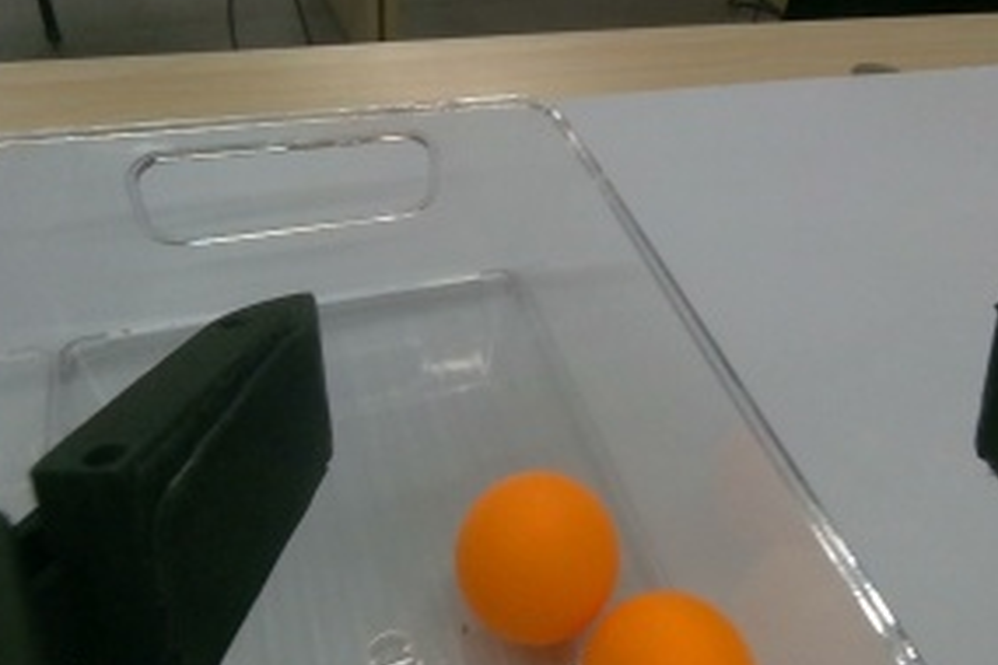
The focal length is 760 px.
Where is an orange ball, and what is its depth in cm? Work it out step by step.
Pixel: (537, 533)
Endpoints: (537, 474), (537, 642)
Size in pixels = 642 - 474 = 168 px
True size ≈ 3.8 cm
Depth = focal length × true size / size in pixels = 760 × 3.8 / 168 = 17.2 cm
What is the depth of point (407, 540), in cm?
21.3
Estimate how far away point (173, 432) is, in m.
0.061
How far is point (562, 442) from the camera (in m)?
0.244
